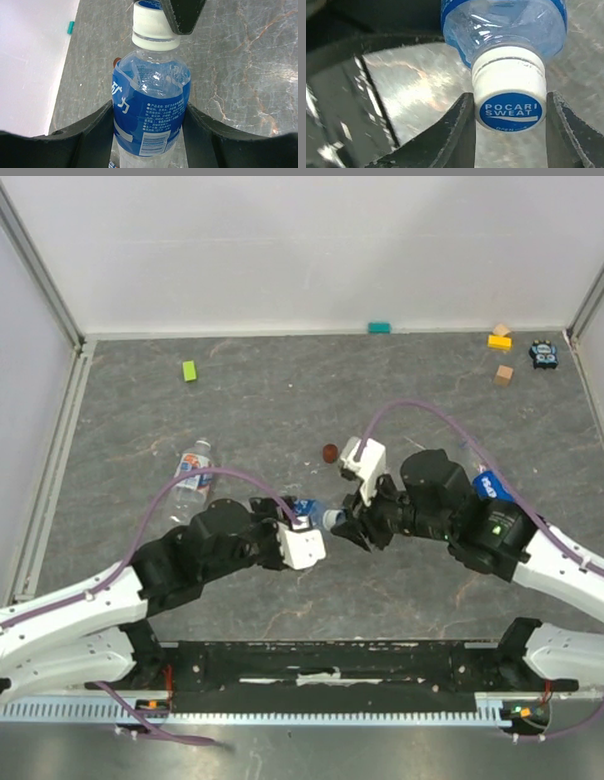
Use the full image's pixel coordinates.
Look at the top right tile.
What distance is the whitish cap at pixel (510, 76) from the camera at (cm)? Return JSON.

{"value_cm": 13.3}

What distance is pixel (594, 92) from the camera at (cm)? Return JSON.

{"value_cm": 32.8}

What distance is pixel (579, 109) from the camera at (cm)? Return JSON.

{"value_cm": 33.0}

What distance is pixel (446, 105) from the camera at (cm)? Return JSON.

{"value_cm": 36.3}

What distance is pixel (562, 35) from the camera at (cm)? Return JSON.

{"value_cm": 16.2}

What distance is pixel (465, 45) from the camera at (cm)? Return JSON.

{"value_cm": 16.4}

